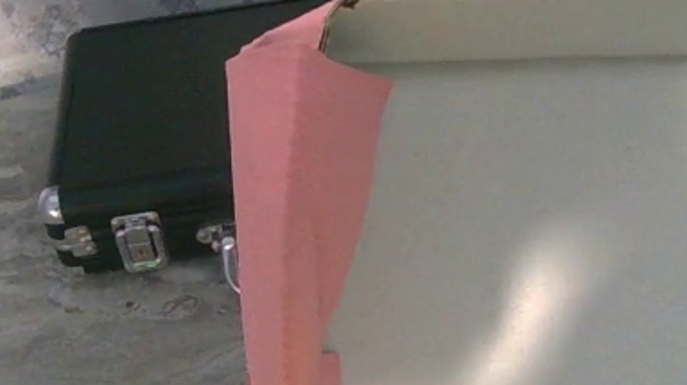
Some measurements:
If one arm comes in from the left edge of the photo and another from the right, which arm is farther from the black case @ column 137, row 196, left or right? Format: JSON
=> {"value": "right"}
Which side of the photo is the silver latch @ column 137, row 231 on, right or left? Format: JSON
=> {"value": "left"}
